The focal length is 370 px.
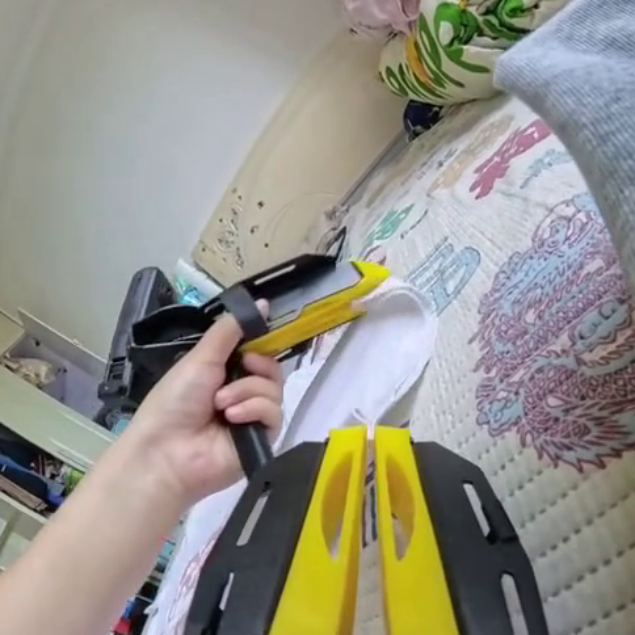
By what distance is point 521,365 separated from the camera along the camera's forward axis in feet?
0.779

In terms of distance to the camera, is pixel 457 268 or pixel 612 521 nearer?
pixel 612 521

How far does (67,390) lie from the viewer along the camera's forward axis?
3.709 metres

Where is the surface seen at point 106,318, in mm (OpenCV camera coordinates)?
(-2068, -114, 3458)

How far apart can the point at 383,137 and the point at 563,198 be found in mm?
2279

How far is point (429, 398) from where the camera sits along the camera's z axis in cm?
31.5

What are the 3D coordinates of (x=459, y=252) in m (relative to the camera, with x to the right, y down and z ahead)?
(0.179, -0.091, 0.467)

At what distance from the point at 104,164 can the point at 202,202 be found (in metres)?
0.906

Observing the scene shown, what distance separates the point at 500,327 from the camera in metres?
0.289

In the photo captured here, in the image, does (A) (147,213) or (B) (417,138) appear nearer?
(B) (417,138)

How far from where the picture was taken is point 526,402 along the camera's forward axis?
0.211 meters

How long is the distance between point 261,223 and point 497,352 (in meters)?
2.723

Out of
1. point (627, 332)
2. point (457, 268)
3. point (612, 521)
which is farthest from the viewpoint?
point (457, 268)

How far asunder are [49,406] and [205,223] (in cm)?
243.5

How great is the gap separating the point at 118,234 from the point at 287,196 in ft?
4.858

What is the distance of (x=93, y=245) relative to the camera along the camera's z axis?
3.068 metres

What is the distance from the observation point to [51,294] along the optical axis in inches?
132.72

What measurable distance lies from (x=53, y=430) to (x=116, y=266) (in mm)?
1696

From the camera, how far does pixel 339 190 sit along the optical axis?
2.589 meters

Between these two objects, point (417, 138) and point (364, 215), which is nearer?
point (364, 215)

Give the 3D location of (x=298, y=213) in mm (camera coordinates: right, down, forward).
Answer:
(-144, -759, 2734)

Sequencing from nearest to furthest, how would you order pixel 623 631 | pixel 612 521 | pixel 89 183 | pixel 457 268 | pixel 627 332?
pixel 623 631 < pixel 612 521 < pixel 627 332 < pixel 457 268 < pixel 89 183

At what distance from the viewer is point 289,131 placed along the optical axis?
96.74 inches
